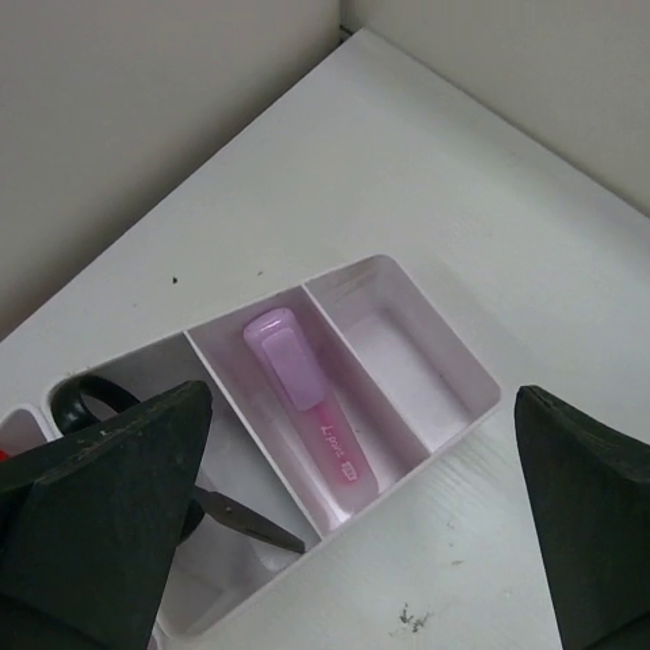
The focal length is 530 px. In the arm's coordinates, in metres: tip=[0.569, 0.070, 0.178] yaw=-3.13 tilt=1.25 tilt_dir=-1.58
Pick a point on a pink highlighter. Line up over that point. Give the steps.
Pink highlighter: at (306, 406)
Going straight down, the gripper lands at: (353, 454)
Offset right in the picture ≈ -0.022 m
Offset up in the picture ≈ 0.017 m
Picture right, in the arm's axes = (cos(yaw), sin(yaw)) = (cos(-3.13), sin(-3.13)) = (-1.000, -0.012)
Picture up, in the arm's axes = (-sin(yaw), cos(yaw)) = (0.012, -1.000)
Move = offset right × picture right + offset up × picture up = -0.022 × (-1.000, -0.012) + 0.017 × (0.012, -1.000) = (0.022, -0.017) m
Target = tip + move = (0.569, 0.070) + (0.022, -0.017) = (0.591, 0.053) m
Distance to move = √(0.022² + (-0.017)²) = 0.028 m
Lined up to begin with (within 0.02 m)? 0.028 ≥ 0.02, so no
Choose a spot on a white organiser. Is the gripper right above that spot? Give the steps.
White organiser: at (489, 401)
Going straight down, the gripper lands at: (353, 454)
Offset right in the picture ≈ 0.064 m
Offset up in the picture ≈ 0.024 m
Picture right, in the arm's axes = (cos(yaw), sin(yaw)) = (cos(-3.13), sin(-3.13)) = (-1.000, -0.012)
Picture up, in the arm's axes = (-sin(yaw), cos(yaw)) = (0.012, -1.000)
Move = offset right × picture right + offset up × picture up = 0.064 × (-1.000, -0.012) + 0.024 × (0.012, -1.000) = (-0.064, -0.025) m
Target = tip + move = (0.569, 0.070) + (-0.064, -0.025) = (0.505, 0.045) m
Distance to move = √((-0.064)² + (-0.025)²) = 0.069 m
Lined up (within 0.02 m)? 0.069 ≥ 0.02, so no
